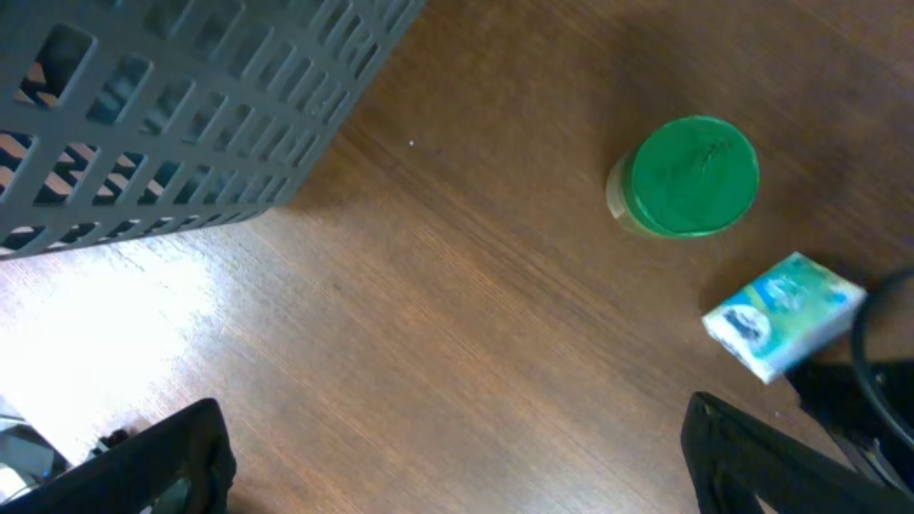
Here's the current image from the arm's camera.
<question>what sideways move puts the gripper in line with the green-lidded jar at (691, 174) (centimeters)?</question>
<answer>12.7 centimeters right</answer>
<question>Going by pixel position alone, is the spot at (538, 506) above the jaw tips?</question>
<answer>No</answer>
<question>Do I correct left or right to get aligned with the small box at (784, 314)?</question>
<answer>Right</answer>
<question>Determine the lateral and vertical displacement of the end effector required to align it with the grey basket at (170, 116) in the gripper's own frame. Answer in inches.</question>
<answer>4.6 inches left; 1.7 inches up</answer>
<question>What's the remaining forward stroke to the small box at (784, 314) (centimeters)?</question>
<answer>17.2 centimeters</answer>
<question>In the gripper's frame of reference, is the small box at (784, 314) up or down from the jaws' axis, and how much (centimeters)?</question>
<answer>8.6 centimeters down</answer>
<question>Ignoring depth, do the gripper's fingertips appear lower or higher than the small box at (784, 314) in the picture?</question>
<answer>Lower</answer>
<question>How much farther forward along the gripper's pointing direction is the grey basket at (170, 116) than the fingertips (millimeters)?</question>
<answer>120 millimeters</answer>
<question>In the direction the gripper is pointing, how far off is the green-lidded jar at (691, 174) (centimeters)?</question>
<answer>17.5 centimeters</answer>
